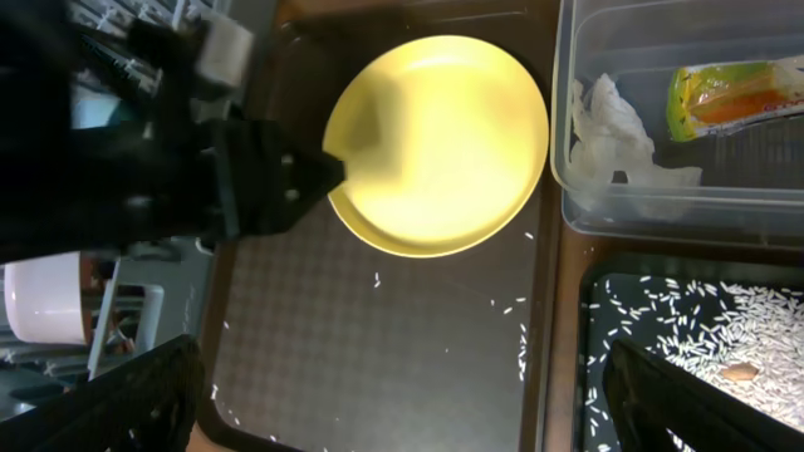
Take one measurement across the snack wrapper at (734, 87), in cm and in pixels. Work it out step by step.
Real size: about 3.8 cm
Edges: (732, 63), (738, 122)
Apparent size = sqrt((738 - 732)^2 + (122 - 63)^2) = 59 px
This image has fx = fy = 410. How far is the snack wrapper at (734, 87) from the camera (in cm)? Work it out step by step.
Distance from the camera = focal length * real size / apparent size = 410 * 3.8 / 59 = 26.4 cm
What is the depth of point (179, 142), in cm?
20.5
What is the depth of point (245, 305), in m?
0.37
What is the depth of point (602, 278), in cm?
27.7
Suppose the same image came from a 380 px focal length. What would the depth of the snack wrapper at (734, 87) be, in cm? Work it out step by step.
Distance from the camera = focal length * real size / apparent size = 380 * 3.8 / 59 = 24.5 cm
